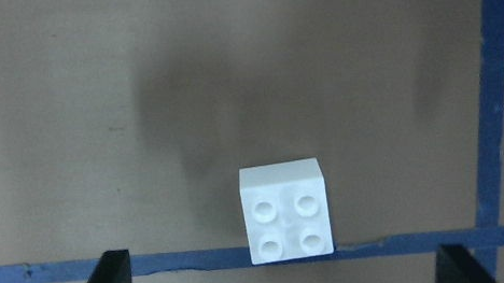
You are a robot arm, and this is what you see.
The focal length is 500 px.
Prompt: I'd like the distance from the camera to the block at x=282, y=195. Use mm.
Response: It's roughly 187 millimeters from the lens.

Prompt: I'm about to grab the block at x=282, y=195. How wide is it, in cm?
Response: I'd put it at 3 centimeters.

